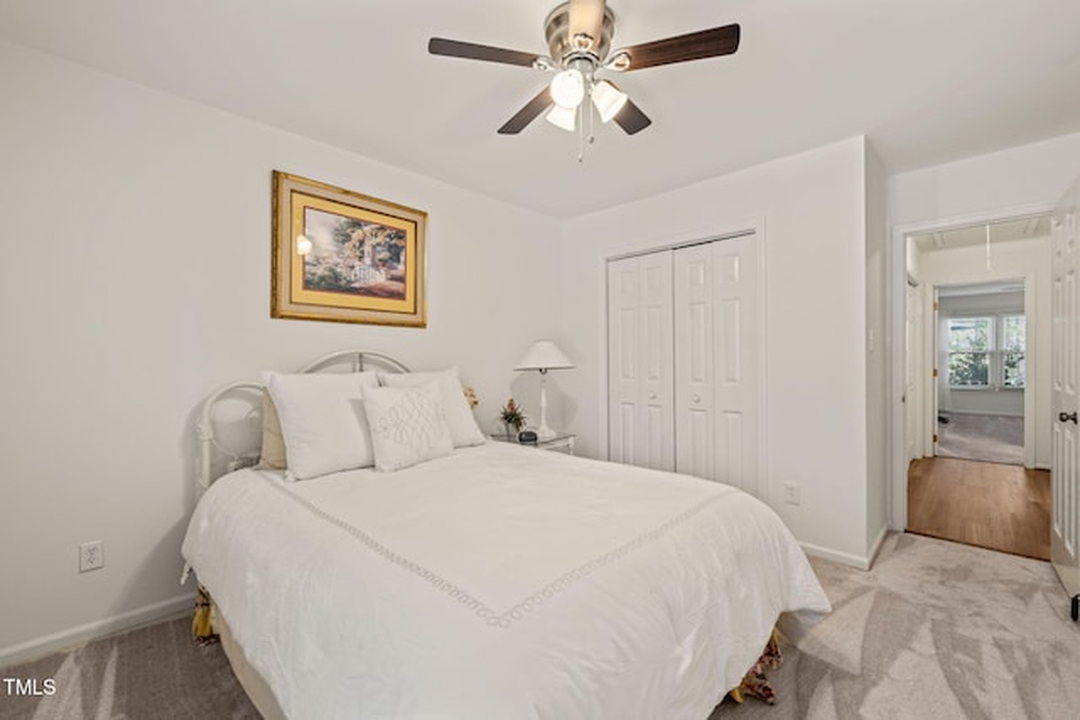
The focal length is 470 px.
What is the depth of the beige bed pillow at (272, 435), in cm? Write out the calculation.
Edges: (267, 389), (262, 468)
True span: about 36.6 cm
Apparent span = sqrt((267 - 262)^2 + (468 - 389)^2) = 79 px
Distance from the camera = focal length * true span / apparent span = 470 * 36.6 / 79 = 217.7 cm
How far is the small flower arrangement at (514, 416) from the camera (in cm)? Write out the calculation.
Edges: (504, 403), (521, 429)
True span: about 22.9 cm
Apparent span = sqrt((521 - 504)^2 + (429 - 403)^2) = 31 px
Distance from the camera = focal length * true span / apparent span = 470 * 22.9 / 31 = 347.2 cm
